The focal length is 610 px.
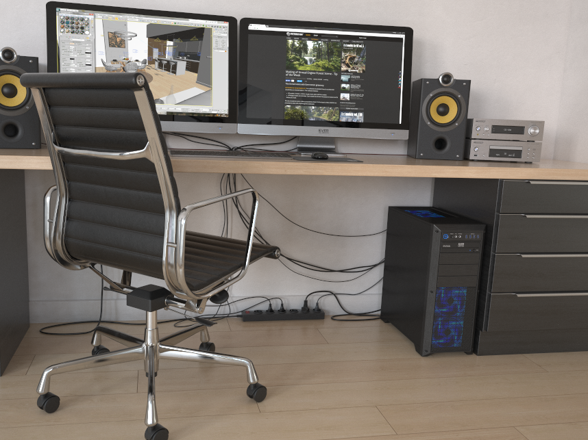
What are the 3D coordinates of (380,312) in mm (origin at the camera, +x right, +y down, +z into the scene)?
(410, 438, 2885)

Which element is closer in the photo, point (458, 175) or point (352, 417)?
point (352, 417)

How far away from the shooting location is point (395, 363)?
2.30 metres

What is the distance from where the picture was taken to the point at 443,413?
192 centimetres

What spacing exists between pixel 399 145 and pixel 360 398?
4.07 ft

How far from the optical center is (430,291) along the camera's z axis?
91.6 inches

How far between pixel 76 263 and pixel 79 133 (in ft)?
1.46

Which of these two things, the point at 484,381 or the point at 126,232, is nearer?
the point at 126,232

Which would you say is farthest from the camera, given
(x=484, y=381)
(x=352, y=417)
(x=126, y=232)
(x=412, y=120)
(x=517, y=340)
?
(x=412, y=120)

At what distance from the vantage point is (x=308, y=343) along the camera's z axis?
8.05 feet

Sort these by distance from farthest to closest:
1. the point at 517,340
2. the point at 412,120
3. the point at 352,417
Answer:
the point at 412,120 > the point at 517,340 > the point at 352,417

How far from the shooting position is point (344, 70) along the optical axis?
251 centimetres

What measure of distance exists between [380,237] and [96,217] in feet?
4.74

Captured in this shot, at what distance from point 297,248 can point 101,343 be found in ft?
3.21

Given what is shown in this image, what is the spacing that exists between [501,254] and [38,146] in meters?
1.76

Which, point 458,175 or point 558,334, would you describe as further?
point 558,334

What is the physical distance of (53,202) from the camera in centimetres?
248

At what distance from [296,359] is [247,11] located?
1425 millimetres

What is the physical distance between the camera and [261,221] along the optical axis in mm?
2693

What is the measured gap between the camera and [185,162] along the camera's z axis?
199cm

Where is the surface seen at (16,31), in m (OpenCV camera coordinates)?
(-1.08, -0.73, 2.34)

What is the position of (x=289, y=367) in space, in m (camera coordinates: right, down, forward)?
(-0.02, 0.54, 2.21)

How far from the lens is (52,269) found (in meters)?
2.52
